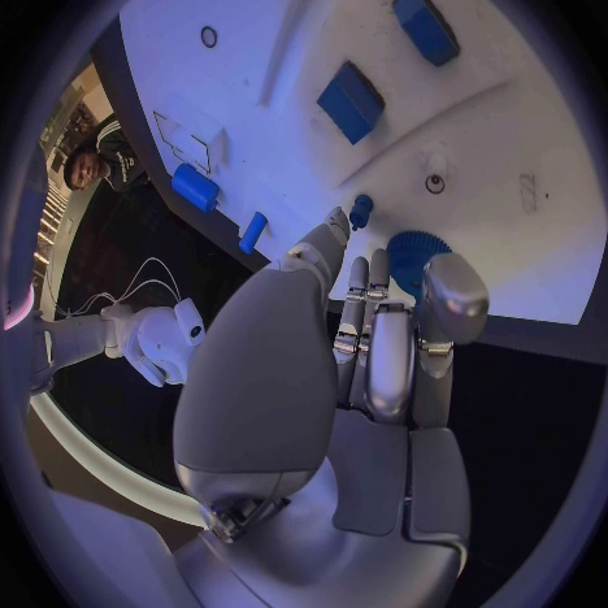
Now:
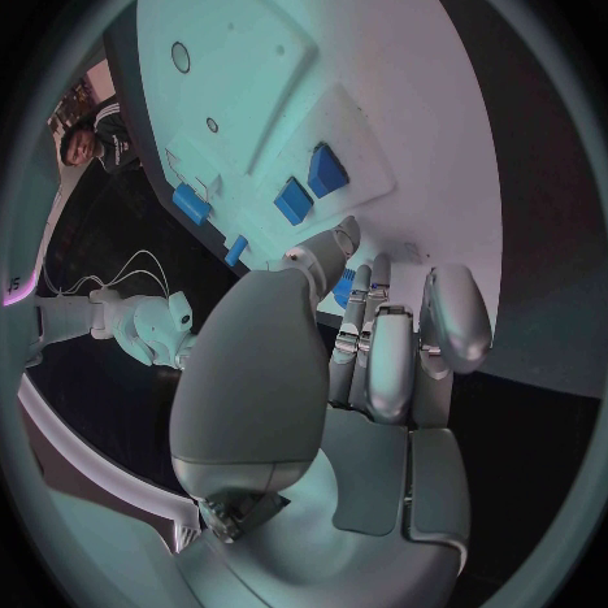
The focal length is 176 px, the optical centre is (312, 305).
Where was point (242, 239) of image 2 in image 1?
[259, 218]
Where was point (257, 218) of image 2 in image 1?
[279, 180]
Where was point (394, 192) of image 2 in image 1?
[509, 88]
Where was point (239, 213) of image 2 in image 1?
[254, 182]
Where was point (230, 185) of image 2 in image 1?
[239, 138]
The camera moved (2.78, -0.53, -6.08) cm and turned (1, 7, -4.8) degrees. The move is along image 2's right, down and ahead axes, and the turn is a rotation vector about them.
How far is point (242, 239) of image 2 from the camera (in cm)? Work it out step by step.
In image 1: (259, 218)
Lens distortion: too large to triangulate
Depth ≈ 23.6 cm
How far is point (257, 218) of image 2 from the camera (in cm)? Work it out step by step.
In image 1: (279, 180)
Lens distortion: too large to triangulate
Depth ≈ 19.8 cm
